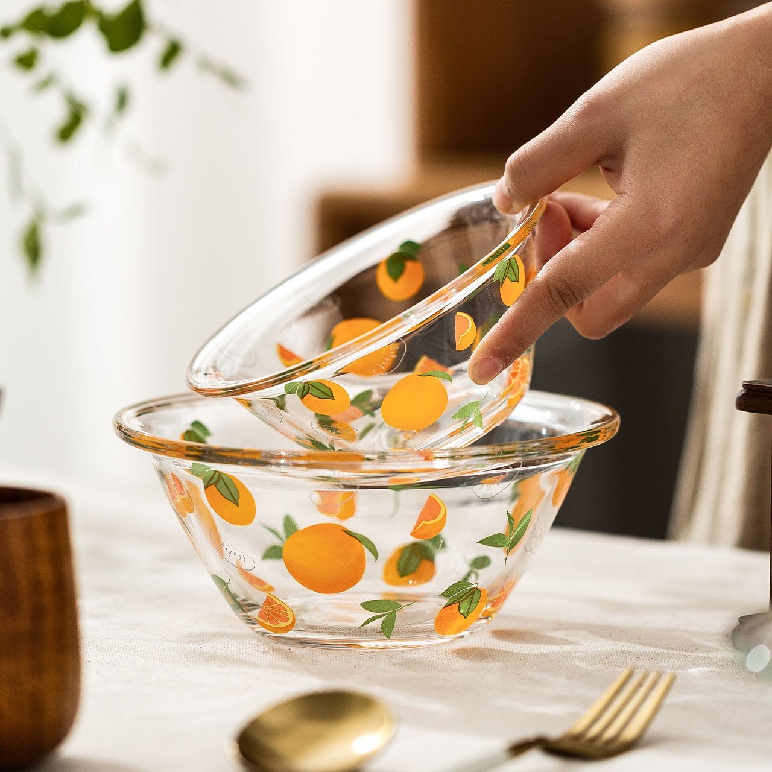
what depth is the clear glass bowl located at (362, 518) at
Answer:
Approx. 54.1 centimeters.
